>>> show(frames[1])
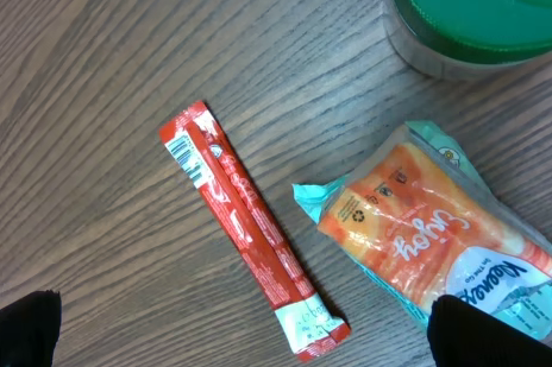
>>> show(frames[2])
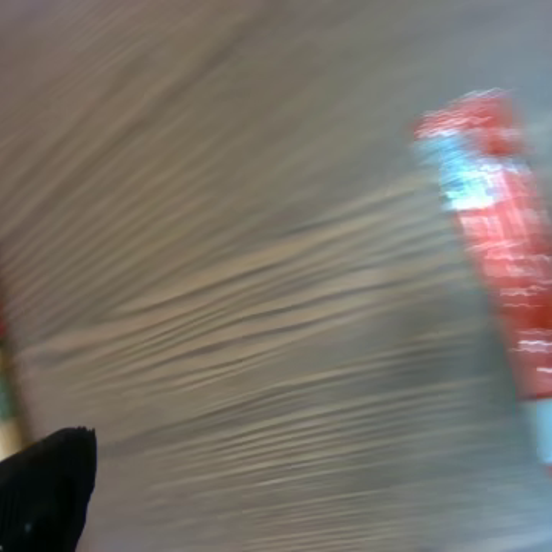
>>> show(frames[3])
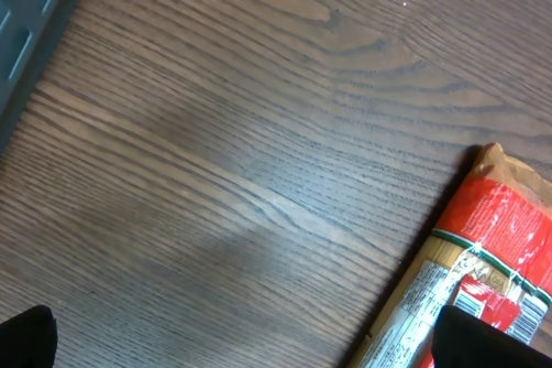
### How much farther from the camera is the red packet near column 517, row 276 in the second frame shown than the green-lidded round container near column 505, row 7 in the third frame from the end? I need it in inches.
4.0

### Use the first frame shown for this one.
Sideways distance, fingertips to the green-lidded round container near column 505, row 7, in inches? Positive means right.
2.7

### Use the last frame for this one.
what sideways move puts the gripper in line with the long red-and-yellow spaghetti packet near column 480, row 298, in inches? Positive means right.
5.3

